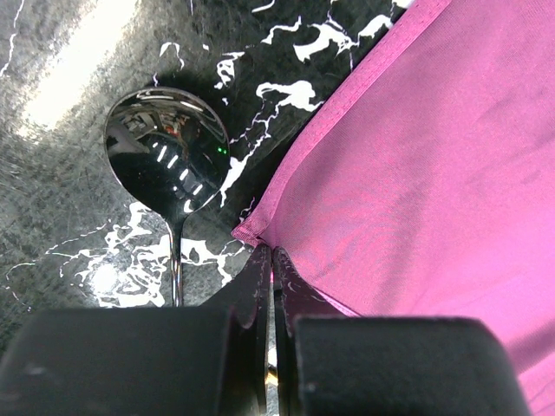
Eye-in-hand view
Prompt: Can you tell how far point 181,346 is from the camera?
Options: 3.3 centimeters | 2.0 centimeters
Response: 3.3 centimeters

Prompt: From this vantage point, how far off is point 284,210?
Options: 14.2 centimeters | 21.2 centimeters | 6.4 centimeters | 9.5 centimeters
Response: 14.2 centimeters

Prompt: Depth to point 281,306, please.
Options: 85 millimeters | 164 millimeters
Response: 85 millimeters

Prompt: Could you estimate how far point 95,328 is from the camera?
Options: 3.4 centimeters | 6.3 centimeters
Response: 3.4 centimeters

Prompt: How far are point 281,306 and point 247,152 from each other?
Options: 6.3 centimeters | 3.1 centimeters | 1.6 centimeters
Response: 6.3 centimeters

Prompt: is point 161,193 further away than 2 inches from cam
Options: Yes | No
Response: Yes

